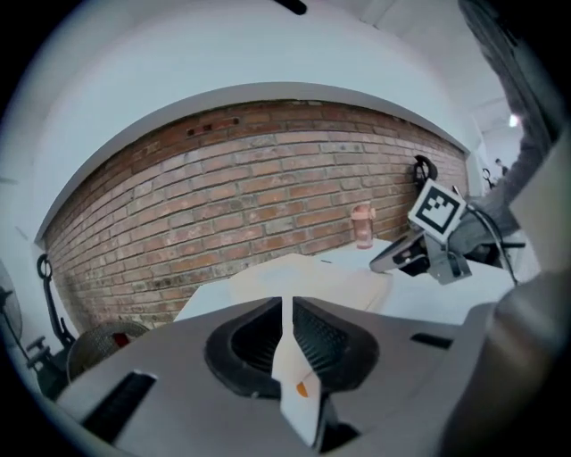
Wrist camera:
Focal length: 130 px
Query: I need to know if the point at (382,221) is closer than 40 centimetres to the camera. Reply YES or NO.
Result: NO
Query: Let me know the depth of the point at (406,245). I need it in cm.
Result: Roughly 17.0 centimetres from the viewpoint.
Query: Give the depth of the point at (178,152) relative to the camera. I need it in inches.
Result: Its depth is about 16.3 inches.
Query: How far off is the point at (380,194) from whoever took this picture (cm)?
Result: Close to 60.0 centimetres.
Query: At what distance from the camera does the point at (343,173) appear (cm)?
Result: That's 54.9 centimetres.
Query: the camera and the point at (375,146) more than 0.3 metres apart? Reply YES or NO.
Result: YES
